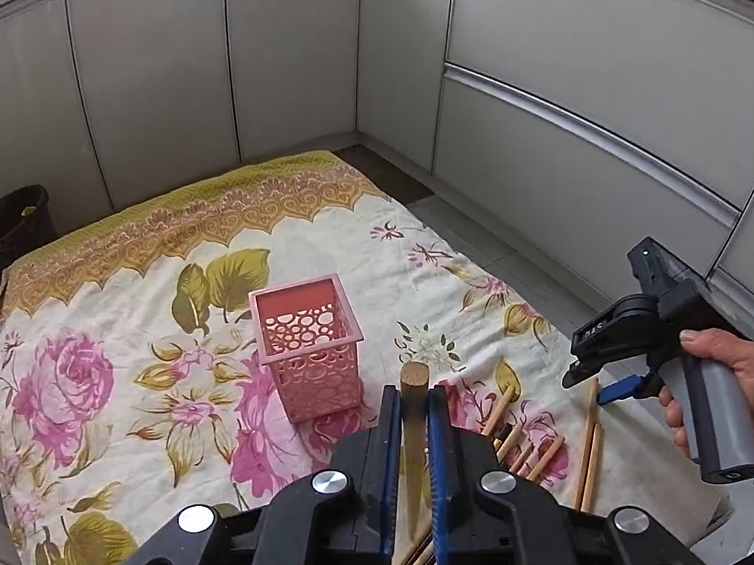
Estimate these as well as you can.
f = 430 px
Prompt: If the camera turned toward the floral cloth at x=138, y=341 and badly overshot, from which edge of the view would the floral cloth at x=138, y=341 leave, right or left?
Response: Right.

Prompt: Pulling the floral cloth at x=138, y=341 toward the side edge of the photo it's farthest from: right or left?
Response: Right.

